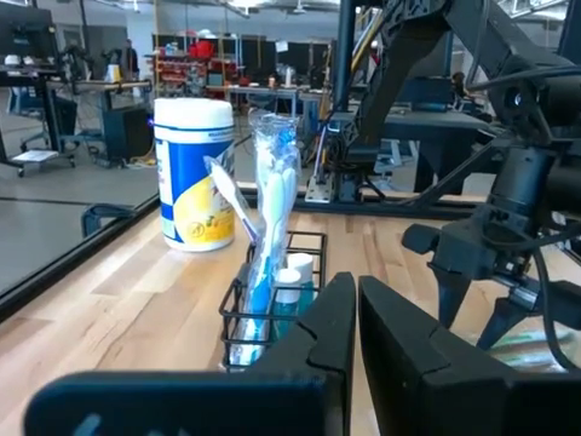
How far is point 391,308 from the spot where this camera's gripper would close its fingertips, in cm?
2.7

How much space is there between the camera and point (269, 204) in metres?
0.25

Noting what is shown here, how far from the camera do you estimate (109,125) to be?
11.352 feet

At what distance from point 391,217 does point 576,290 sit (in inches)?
15.61

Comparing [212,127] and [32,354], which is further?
[212,127]

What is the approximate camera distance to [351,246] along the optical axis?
0.58 meters

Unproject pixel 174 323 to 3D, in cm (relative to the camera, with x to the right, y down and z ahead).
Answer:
(-11.6, 10.7, 40.5)

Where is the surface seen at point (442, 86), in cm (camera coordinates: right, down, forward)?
(45.3, -39.1, 113.3)

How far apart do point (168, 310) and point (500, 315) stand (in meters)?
0.33

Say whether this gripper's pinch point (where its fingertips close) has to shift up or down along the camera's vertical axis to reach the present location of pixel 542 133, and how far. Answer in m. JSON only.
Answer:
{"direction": "up", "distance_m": 0.089}

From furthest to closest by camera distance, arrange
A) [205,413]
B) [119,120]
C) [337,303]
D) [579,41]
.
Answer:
[119,120] → [579,41] → [337,303] → [205,413]

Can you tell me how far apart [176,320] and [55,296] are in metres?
0.14

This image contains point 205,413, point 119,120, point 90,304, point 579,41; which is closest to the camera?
point 205,413

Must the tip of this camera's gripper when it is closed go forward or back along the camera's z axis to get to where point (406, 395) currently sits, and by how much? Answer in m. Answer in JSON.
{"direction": "back", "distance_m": 0.043}

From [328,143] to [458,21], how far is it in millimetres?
350

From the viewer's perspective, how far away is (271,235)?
0.841 ft

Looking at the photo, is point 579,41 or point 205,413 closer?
point 205,413

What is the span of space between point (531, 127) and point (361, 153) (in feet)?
1.32

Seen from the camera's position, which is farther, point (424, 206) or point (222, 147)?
point (424, 206)

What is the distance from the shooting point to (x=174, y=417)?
0.04 meters

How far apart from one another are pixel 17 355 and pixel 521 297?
0.44 m

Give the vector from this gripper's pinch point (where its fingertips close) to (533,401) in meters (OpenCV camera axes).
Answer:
(0.004, -0.003, -0.074)

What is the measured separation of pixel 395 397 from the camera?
0.07m

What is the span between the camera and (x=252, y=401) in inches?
1.40

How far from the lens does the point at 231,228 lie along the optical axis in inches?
22.80

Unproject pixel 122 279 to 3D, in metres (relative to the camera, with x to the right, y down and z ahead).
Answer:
(-0.198, 0.073, 0.480)

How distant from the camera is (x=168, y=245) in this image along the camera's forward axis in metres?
0.57
